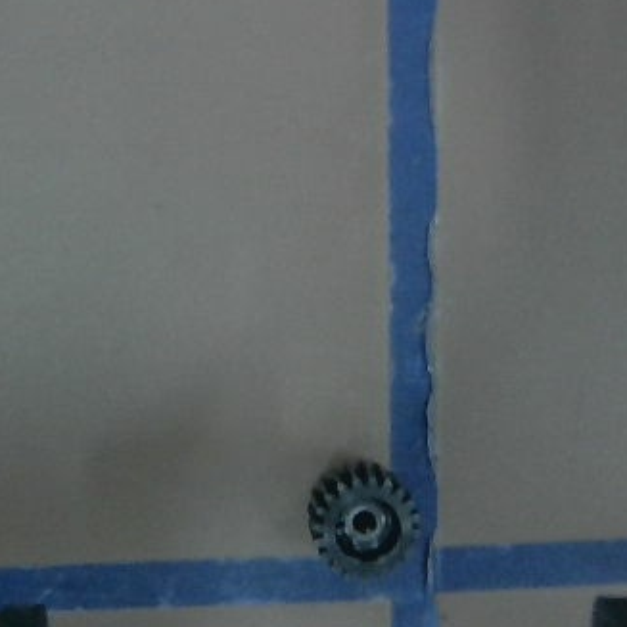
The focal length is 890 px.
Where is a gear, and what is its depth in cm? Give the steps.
Location: (361, 512)
Edges: (338, 470), (388, 570)
Size in the image = √((388 - 338)² + (570 - 470)²) = 112 px
Real size ≈ 2.2 cm
Depth = focal length × real size / size in the image = 890 × 2.2 / 112 = 17.5 cm
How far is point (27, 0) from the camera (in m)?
0.175
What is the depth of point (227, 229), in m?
0.181
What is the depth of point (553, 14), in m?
0.178
